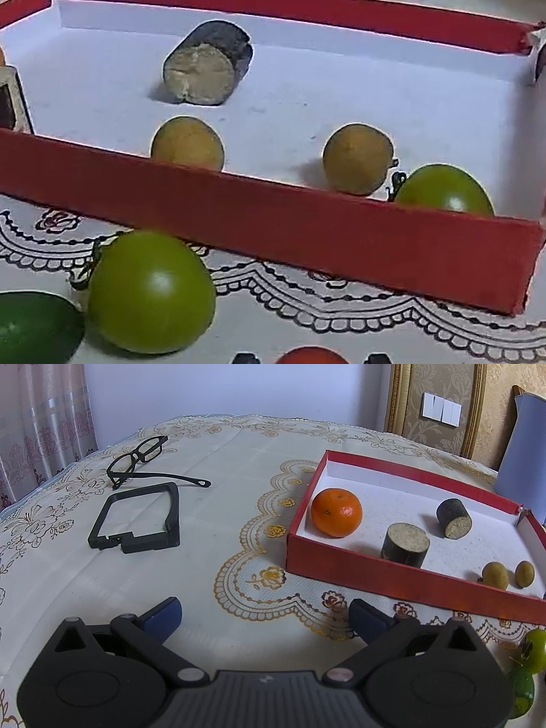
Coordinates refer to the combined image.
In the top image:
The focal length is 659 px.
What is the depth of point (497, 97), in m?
0.318
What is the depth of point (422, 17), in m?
0.336
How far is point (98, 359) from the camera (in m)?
0.175
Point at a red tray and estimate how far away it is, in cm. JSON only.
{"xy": [231, 199], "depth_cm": 20.0}
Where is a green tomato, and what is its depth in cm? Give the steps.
Pixel: (445, 188)
Endpoints: (404, 182), (486, 193)
Apparent size = sqrt((486 - 404)^2 + (193 - 182)^2) = 83 px
Real size ≈ 2.6 cm
Depth = focal length * real size / apparent size = 659 * 2.6 / 83 = 20.6 cm
